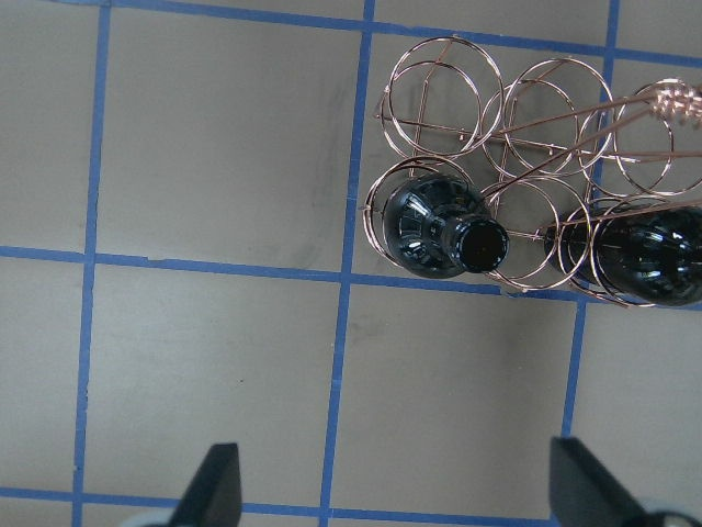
Please say if the bottle at column 422, row 209 is on the left or right of the tool. Reply in plain English.
Right!
Can you tell how far the bottle at column 422, row 209 is from the camera? Measure in inches. Reply in plain English.
Approximately 12.6 in.
In the end effector's frame, what's the up/down move from the current aim to the bottle at column 422, row 209? Measure in inches. Reply in plain English.
About 3.0 in up.
